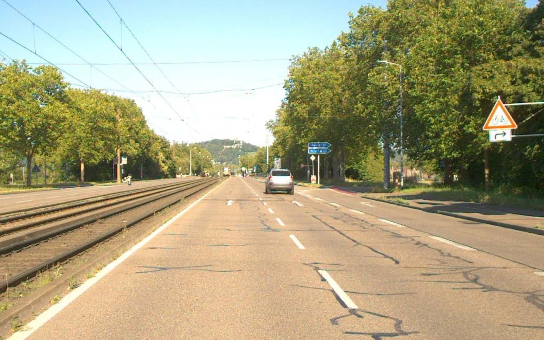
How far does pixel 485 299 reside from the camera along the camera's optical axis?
27.1 ft

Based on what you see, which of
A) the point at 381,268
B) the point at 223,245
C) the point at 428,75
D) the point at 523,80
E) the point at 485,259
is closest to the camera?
the point at 381,268

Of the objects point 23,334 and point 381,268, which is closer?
point 23,334

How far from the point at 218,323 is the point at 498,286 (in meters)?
4.29

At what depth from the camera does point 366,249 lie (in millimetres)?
13408

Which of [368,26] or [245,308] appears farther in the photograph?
[368,26]

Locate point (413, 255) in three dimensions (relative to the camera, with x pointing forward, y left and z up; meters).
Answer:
(12.56, -2.61, -1.52)

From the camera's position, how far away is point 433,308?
25.3 feet

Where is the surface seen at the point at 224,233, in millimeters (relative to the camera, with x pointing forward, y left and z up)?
(16639, 1173, -1508)

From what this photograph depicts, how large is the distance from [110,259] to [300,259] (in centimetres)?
327

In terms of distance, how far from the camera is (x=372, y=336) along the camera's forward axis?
6.24 metres

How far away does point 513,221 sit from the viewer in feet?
67.0

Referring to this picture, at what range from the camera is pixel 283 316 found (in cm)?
718

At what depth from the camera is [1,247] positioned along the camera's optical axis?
14.8m

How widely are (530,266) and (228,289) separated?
5.37m

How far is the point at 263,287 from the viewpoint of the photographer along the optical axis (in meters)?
8.90

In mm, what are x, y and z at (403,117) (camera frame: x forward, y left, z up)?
(50735, -9879, 3717)

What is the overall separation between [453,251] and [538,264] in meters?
1.99

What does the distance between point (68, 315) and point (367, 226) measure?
13.1 meters

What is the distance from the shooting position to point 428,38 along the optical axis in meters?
41.4

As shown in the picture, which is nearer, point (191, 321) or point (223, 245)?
point (191, 321)

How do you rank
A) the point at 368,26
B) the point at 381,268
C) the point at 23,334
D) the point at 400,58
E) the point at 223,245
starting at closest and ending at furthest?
1. the point at 23,334
2. the point at 381,268
3. the point at 223,245
4. the point at 400,58
5. the point at 368,26

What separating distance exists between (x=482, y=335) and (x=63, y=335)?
3.98 m
